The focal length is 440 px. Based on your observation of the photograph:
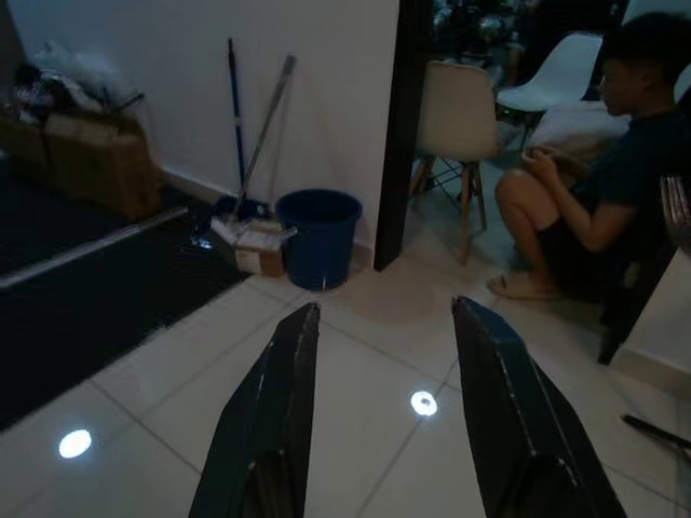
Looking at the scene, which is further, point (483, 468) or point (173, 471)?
point (173, 471)

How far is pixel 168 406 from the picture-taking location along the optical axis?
103.1cm

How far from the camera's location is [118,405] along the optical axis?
3.368ft

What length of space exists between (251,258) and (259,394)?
138.7cm

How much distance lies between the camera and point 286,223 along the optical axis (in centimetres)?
129.7

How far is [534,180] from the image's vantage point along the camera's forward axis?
4.293ft

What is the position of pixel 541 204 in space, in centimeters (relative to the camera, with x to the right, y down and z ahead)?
(55.6, -15.3, 128.5)

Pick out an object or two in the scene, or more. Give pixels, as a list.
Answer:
- blue bucket (316, 235)
- seated person (605, 173)

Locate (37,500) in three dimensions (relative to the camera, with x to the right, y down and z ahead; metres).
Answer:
(-0.611, 0.475, 0.861)

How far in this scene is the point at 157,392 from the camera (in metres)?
1.059

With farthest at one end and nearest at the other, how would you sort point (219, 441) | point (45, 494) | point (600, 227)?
1. point (600, 227)
2. point (45, 494)
3. point (219, 441)

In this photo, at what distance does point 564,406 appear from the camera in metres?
0.075

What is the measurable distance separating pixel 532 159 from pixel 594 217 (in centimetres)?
25.3

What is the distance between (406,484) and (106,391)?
733 mm

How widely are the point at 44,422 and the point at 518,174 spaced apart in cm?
138.2

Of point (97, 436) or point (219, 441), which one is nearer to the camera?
point (219, 441)

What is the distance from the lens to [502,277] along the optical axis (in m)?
1.480

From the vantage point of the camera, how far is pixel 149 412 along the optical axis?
101.5cm
